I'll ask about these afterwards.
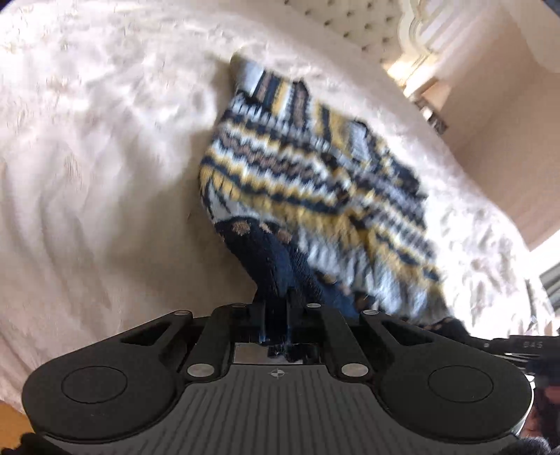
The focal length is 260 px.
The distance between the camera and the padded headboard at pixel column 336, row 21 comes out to 49.1 inches.
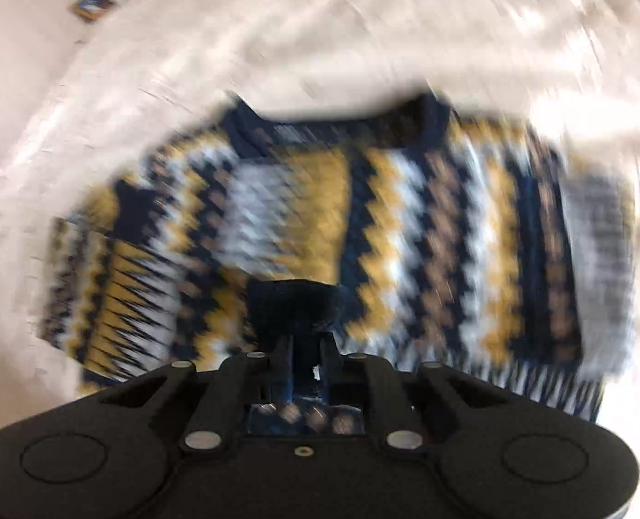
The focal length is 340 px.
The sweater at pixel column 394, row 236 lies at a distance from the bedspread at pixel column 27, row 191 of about 21.7 inches.
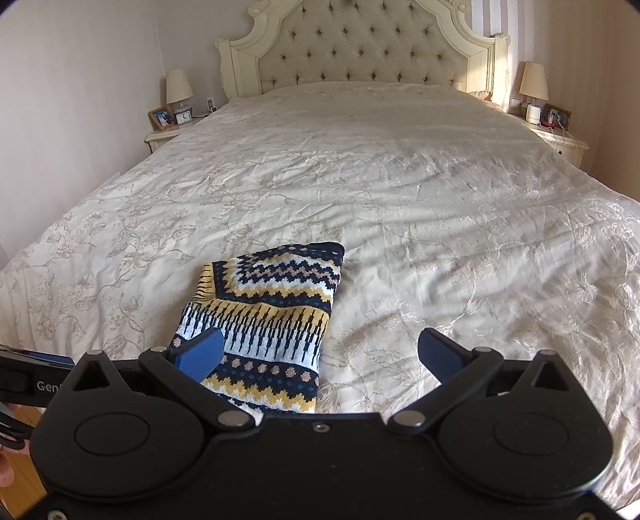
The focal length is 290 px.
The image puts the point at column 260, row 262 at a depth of 18.3 inches.
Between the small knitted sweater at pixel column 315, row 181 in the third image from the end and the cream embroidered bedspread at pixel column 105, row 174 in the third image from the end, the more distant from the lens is the small knitted sweater.
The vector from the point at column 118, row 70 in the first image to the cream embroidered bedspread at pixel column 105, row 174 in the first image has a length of 7.0 inches.
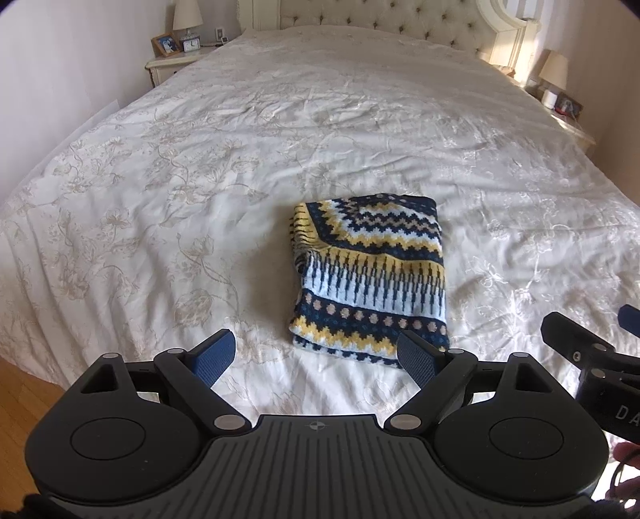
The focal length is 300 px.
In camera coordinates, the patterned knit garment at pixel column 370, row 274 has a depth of 14.2 inches.
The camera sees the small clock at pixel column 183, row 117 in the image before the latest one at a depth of 64.8 inches.
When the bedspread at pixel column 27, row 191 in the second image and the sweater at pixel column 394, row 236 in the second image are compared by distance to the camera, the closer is the sweater.
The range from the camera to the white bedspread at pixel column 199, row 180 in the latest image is 19.6 inches.
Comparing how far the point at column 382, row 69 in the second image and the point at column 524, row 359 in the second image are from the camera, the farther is the point at column 382, row 69 in the second image.
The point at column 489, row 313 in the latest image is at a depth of 14.2 inches.
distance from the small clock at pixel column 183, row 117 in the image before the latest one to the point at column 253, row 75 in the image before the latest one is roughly 21.1 inches
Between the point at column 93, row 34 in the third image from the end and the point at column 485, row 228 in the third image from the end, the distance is 41.4 inches.
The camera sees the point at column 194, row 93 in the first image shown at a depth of 11.3 inches.
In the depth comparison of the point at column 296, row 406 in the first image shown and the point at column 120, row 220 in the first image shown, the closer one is the point at column 296, row 406 in the first image shown.
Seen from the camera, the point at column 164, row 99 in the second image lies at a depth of 13.8 inches.
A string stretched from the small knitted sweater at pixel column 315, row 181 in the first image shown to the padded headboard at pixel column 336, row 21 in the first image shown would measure 65.0 inches.
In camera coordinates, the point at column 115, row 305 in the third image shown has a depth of 17.2 inches.
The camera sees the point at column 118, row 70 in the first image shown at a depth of 9.1 inches.
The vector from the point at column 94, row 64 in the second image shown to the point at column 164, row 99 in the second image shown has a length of 15.8 inches.
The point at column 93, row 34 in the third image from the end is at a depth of 25.5 inches.
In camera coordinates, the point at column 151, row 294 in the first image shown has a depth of 6.3 inches.
